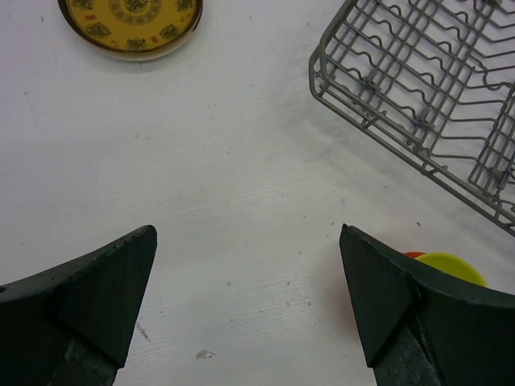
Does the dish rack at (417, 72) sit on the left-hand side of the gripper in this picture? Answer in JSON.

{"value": false}

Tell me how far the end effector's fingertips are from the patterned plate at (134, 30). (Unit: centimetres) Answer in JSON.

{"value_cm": 31.6}

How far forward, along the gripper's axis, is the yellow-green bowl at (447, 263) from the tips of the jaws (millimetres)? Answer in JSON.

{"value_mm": 65}

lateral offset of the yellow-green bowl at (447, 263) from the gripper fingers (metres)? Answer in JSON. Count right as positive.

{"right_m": 0.182}

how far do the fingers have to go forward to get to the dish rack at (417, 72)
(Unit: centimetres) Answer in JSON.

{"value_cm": 30.5}

